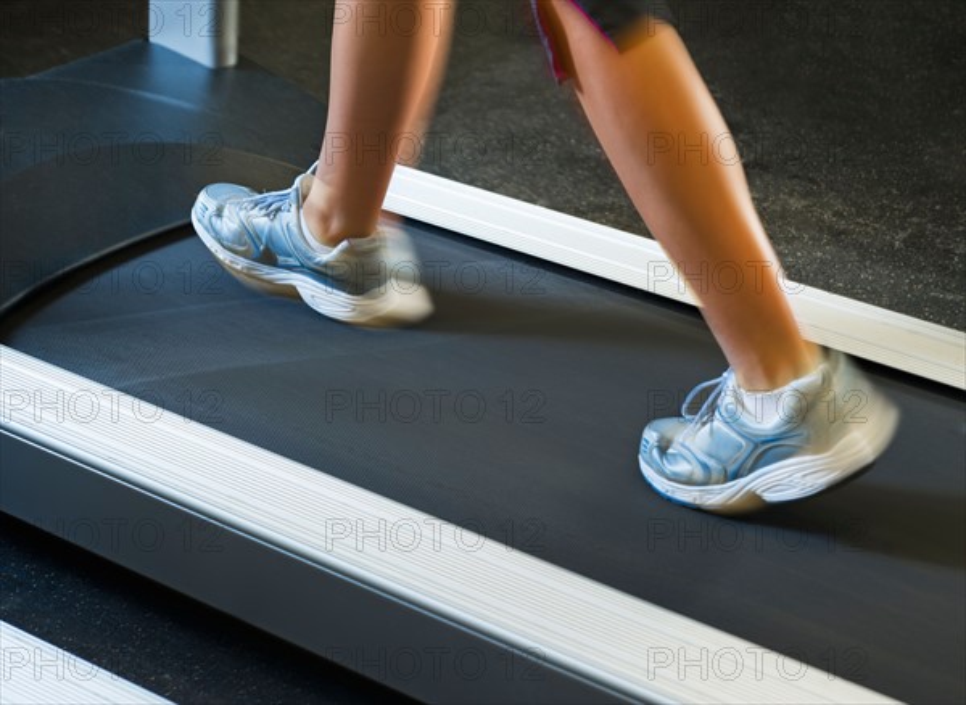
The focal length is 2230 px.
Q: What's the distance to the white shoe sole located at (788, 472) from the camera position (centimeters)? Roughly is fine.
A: 208 centimeters
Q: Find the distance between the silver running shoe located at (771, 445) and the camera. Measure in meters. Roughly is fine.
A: 2.08 meters
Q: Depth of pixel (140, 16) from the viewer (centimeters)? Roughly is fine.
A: 284 centimeters
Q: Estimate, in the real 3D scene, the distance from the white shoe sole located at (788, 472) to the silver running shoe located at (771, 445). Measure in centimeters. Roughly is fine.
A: 3 centimeters
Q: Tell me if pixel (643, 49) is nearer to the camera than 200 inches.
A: yes
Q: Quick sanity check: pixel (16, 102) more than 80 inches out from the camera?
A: yes
